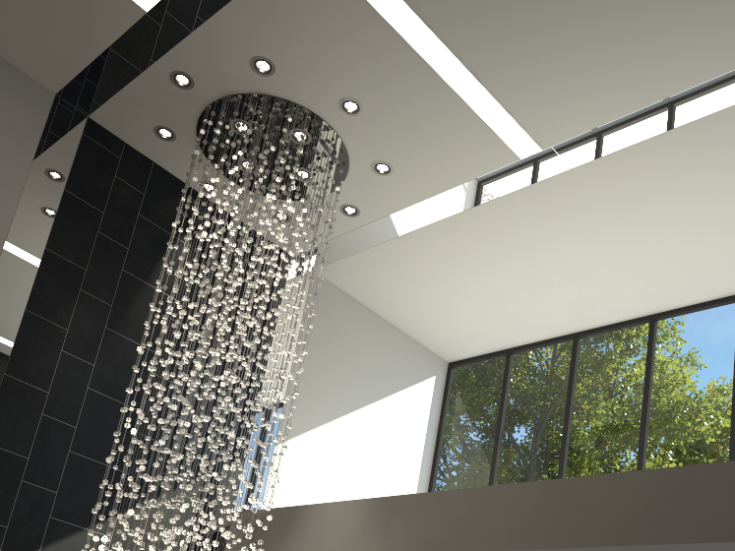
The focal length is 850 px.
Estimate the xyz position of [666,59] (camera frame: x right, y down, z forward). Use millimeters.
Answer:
(1966, -1364, 6119)

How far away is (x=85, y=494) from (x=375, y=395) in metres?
3.66

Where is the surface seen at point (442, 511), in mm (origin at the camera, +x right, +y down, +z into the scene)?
(574, 1758, 6248)

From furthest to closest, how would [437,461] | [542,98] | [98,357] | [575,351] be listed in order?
[437,461], [575,351], [98,357], [542,98]

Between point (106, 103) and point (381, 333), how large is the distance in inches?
147

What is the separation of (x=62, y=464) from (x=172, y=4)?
345cm

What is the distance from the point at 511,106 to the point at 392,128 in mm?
962

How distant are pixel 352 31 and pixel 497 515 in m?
3.49

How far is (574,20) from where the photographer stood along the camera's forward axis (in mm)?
6000

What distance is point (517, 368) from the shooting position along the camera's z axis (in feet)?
31.7

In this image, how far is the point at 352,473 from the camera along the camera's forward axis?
881cm

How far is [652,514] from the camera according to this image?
506cm

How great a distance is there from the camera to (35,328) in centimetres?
678

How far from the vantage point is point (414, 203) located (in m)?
7.90

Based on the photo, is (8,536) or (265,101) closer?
(8,536)

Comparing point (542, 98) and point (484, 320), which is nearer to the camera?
point (542, 98)

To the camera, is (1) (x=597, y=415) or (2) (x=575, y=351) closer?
(1) (x=597, y=415)

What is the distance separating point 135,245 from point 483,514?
3862 mm

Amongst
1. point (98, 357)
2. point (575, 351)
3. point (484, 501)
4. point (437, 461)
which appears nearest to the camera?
point (484, 501)

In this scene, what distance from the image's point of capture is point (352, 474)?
8.81 meters

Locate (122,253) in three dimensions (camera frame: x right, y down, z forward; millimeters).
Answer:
(-2105, -172, 7554)

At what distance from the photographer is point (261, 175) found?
7948 mm

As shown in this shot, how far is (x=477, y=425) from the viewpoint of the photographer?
963 centimetres
